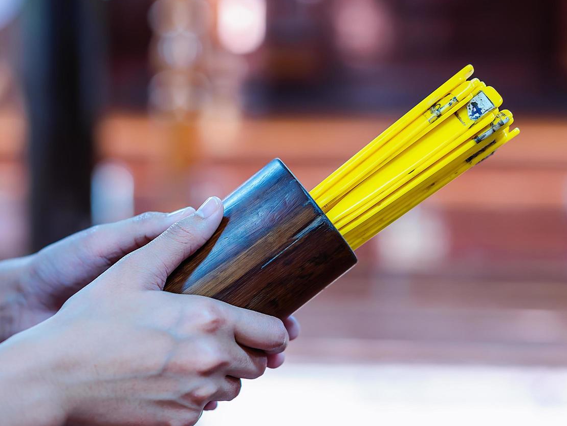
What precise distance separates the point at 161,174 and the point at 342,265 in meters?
2.31

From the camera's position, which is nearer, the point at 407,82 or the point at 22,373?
the point at 22,373

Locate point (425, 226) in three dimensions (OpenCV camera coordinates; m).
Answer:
(0.62, 0.06, 2.95)

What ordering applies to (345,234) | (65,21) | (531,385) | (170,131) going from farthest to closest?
(170,131) → (65,21) → (531,385) → (345,234)

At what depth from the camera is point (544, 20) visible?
6828mm

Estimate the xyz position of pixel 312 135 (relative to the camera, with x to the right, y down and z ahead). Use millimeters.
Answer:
(246, -659, 5715)

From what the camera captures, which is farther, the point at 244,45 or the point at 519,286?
the point at 244,45

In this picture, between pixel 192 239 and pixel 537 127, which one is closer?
pixel 192 239

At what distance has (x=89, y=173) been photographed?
6.21 feet

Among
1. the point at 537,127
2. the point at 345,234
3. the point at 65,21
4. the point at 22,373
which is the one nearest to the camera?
the point at 22,373

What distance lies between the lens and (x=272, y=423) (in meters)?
0.96

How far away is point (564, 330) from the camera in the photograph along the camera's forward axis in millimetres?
1609

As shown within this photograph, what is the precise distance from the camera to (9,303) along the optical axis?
2.34 feet

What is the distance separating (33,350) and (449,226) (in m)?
2.63

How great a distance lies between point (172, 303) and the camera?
510 millimetres

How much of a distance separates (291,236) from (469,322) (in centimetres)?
125

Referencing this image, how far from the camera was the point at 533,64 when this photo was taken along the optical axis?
683cm

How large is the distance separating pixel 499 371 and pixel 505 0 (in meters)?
6.37

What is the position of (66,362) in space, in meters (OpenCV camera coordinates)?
(-0.16, 0.11, 0.48)

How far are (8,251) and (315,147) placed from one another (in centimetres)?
309

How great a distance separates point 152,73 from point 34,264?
659 centimetres

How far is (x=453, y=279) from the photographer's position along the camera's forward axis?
212 centimetres

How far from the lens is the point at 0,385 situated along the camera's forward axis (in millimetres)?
481
